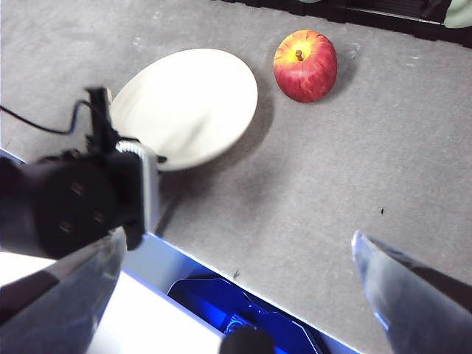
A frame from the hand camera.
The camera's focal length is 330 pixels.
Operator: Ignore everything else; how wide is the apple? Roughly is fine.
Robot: 7 cm
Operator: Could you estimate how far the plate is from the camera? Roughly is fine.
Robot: 46 cm
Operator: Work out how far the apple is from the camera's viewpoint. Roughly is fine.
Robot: 35 cm
